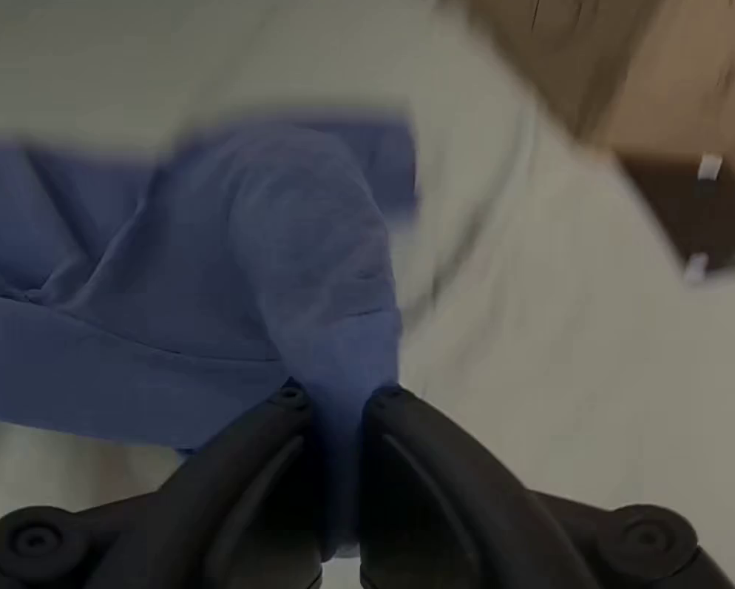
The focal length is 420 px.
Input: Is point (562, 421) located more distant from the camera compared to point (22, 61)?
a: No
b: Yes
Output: a: No
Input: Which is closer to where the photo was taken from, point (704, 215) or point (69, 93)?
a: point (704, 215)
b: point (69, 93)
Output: b: point (69, 93)
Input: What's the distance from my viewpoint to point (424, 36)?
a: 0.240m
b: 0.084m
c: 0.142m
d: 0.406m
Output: d: 0.406m
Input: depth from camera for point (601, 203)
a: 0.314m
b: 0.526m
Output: a: 0.314m
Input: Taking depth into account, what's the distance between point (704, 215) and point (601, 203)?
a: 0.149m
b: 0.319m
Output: a: 0.149m
